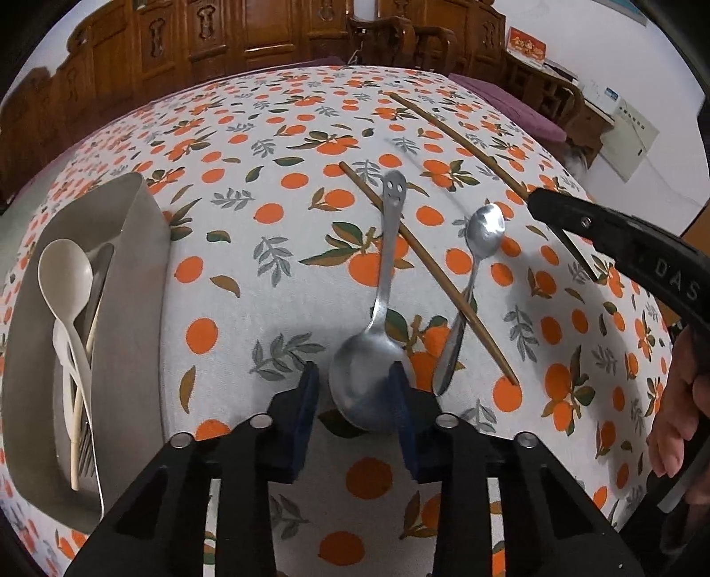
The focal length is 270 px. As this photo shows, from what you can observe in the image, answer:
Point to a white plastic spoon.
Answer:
(64, 277)

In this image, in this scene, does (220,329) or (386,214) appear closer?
(220,329)

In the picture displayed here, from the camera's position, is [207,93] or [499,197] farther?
[207,93]

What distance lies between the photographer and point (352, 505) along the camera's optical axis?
0.330 ft

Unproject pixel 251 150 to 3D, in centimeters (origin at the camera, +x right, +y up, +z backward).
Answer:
(-9.9, 14.6, -22.0)

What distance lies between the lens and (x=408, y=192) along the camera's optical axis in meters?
0.201

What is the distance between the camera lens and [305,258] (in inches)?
6.40

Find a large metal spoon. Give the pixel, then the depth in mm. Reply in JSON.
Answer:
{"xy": [377, 337], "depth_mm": 134}

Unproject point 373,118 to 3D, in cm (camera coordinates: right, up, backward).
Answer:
(2.2, 21.5, -26.8)

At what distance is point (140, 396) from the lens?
95 millimetres

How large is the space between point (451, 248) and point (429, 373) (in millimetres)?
89

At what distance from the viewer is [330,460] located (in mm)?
111

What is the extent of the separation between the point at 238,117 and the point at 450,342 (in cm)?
34.1

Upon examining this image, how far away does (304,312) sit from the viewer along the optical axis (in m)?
0.146

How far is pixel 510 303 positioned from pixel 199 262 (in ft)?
0.675

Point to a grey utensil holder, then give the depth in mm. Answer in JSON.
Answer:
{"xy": [133, 275], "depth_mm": 108}

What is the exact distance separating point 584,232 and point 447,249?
0.311ft

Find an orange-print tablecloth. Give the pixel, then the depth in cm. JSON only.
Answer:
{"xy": [266, 186], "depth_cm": 19.4}

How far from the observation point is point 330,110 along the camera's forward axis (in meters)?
0.273

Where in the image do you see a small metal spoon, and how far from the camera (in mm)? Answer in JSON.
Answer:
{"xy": [475, 266], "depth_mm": 170}

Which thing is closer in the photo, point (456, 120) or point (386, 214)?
point (386, 214)

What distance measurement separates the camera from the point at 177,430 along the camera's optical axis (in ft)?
0.353
